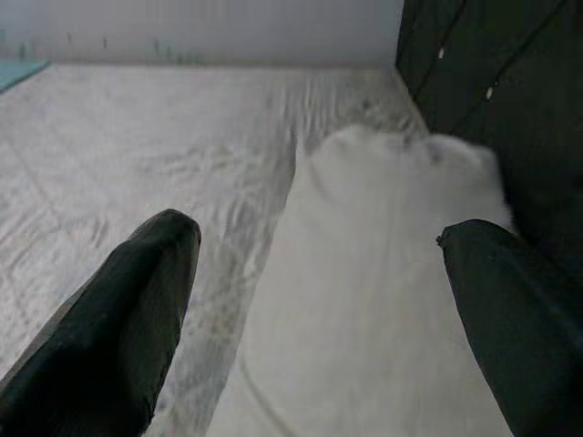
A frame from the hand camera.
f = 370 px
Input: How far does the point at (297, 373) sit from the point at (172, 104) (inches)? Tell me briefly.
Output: From the point at (172, 104) to the point at (297, 373) it is 36.4 in.
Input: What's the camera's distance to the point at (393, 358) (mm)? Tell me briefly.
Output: Relative to the camera, the point at (393, 358) sits at a depth of 290 mm.
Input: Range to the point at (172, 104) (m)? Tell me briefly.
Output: Measured from the camera, the point at (172, 104) is 1.038 m away.
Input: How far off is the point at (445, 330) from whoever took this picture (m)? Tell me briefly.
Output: The camera is separated from the point at (445, 330) by 0.301 m.
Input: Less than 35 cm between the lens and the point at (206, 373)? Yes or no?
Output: no
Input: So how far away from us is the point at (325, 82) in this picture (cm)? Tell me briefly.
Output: The point at (325, 82) appears at a camera distance of 113.2 cm.
